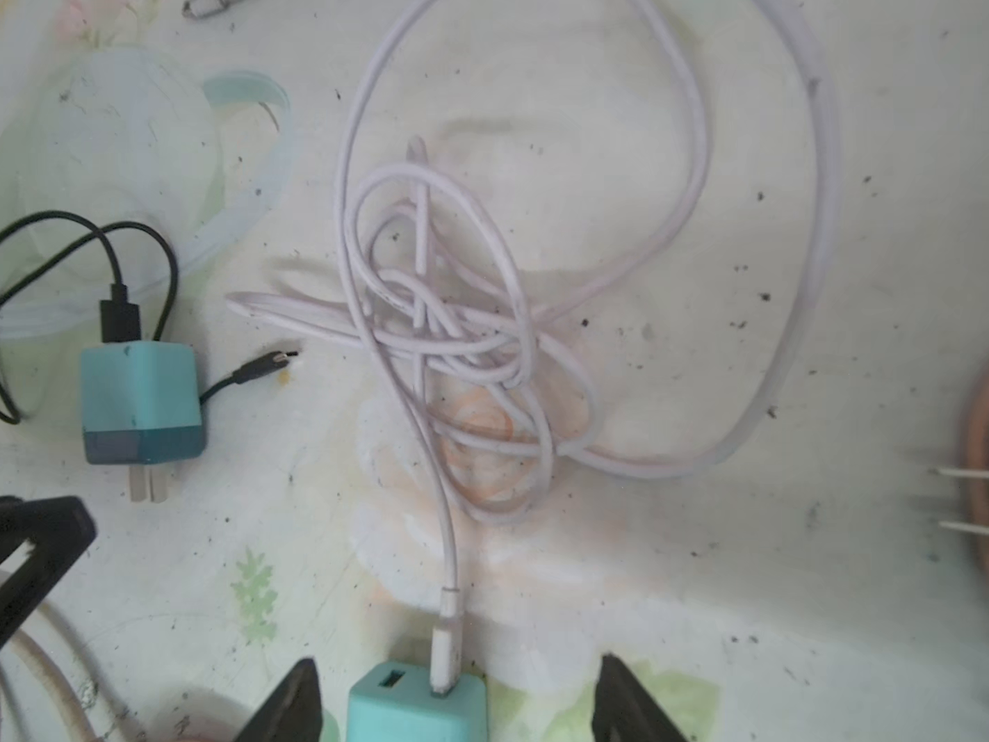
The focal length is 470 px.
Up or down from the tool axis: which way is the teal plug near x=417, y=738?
down
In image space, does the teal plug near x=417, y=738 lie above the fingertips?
no
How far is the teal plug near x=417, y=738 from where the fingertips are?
5.9cm
